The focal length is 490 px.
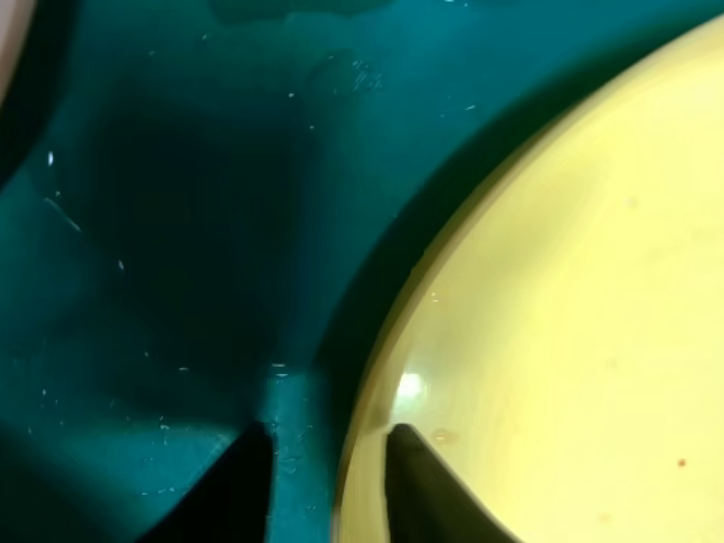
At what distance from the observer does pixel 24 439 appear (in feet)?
0.28

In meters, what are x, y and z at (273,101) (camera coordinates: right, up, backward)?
(-0.015, 0.028, -0.080)

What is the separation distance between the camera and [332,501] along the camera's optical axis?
0.349 ft

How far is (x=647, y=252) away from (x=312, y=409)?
0.255 ft

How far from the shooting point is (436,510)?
0.205ft

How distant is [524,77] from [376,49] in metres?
0.03

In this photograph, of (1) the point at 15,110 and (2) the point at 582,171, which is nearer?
(1) the point at 15,110

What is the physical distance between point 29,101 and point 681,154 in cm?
12.0

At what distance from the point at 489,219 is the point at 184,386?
6.6cm

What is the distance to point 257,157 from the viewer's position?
3.24 inches

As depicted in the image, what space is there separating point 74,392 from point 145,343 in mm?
16

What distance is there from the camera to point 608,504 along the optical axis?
0.12 meters

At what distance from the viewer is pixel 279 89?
80 millimetres

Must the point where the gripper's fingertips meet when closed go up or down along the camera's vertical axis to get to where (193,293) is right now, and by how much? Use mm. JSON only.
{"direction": "up", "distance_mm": 30}

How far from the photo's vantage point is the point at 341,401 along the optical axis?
99 millimetres

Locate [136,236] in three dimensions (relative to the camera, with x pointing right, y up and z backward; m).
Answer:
(-0.039, 0.006, -0.081)

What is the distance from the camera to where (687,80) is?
0.321ft

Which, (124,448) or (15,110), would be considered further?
(124,448)

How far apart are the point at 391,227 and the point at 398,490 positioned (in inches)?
1.79

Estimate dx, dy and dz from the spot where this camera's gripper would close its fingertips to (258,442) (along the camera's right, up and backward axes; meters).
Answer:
(-0.010, 0.005, 0.012)

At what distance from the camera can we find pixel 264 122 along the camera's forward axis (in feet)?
0.27

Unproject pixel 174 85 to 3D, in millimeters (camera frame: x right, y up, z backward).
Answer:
(-30, 30, -76)

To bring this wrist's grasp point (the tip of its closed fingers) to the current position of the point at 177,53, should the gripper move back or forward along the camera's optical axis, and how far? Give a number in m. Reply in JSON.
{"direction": "back", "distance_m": 0.020}

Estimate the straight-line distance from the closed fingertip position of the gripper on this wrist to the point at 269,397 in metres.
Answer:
0.01
